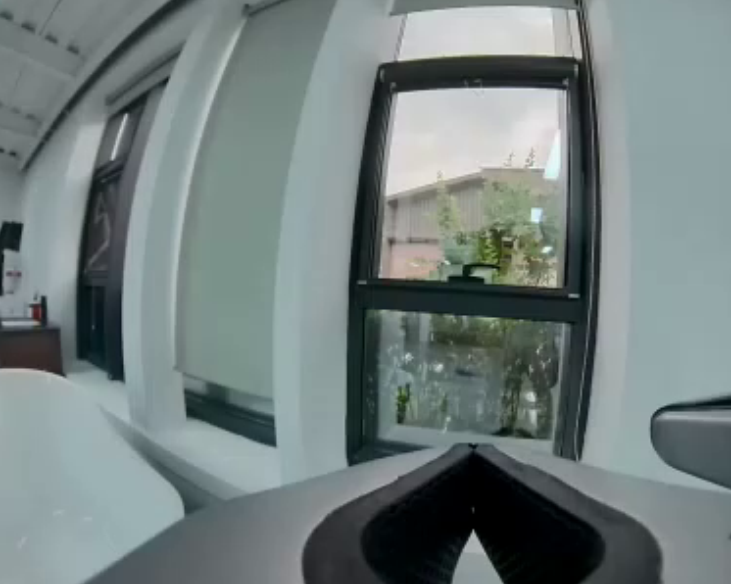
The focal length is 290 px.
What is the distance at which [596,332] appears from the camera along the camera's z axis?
0.643m

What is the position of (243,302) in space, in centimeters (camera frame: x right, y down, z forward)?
(-44.8, 3.7, 112.9)

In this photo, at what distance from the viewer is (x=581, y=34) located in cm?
66.5

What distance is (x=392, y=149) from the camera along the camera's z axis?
1068 mm

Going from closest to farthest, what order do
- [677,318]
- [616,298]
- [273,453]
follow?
[677,318]
[616,298]
[273,453]

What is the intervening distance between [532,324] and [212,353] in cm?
123.3

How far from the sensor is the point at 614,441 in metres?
0.437

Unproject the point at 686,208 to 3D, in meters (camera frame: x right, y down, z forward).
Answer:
(0.642, -0.192, 0.361)

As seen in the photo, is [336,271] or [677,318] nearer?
[677,318]

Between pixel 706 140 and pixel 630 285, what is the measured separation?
415mm

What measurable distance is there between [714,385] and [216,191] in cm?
174.3

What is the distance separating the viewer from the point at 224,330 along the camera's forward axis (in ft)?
3.878

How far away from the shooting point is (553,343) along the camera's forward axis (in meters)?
0.838

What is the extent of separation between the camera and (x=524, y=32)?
868mm

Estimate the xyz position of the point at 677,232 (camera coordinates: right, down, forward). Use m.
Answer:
(0.616, -0.137, 0.375)

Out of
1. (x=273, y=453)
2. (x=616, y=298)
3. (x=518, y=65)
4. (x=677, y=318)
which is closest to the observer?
(x=677, y=318)

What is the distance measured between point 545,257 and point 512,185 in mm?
274

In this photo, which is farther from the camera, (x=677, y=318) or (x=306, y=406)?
(x=306, y=406)

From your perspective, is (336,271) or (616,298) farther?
(336,271)

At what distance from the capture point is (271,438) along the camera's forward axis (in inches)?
47.80

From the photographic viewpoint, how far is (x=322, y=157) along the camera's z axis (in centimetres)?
82.0

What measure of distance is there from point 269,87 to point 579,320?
4.872ft

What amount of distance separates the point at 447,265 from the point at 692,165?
2.497 feet
